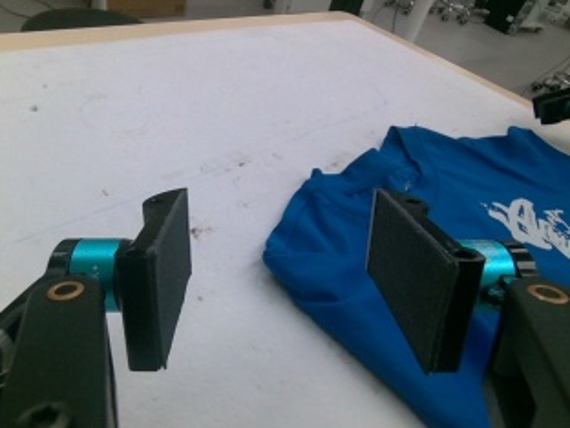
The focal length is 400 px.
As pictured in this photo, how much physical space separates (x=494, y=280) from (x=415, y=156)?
27.4cm

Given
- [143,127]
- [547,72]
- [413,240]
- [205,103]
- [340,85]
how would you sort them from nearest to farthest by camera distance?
[413,240] < [143,127] < [205,103] < [340,85] < [547,72]

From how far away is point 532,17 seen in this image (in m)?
4.007

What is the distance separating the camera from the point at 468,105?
1.597 ft

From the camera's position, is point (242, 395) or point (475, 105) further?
point (475, 105)

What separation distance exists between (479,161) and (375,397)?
25.7cm

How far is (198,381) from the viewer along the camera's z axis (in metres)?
0.161

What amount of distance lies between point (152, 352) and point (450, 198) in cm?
28.2

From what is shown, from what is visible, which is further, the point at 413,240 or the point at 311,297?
the point at 311,297

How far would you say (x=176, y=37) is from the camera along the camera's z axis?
0.412 meters

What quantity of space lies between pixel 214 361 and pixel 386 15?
11.437 ft

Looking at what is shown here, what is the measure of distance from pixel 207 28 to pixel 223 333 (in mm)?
391

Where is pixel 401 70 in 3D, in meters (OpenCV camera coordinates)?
(0.145, -0.181, 0.518)

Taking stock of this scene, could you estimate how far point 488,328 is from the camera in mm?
204

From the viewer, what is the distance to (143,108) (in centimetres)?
29.7

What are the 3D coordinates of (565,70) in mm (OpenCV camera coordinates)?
(2182, -1124, 3331)

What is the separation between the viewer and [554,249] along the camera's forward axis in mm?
303

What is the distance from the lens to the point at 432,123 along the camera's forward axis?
41.9 centimetres

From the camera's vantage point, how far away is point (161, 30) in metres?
0.419

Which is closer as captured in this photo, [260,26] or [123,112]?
[123,112]

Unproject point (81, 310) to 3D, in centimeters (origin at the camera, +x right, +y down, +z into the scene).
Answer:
(-3.3, 1.6, 6.2)

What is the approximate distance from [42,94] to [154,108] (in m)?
0.081

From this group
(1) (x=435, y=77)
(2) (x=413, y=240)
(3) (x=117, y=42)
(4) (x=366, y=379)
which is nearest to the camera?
(2) (x=413, y=240)
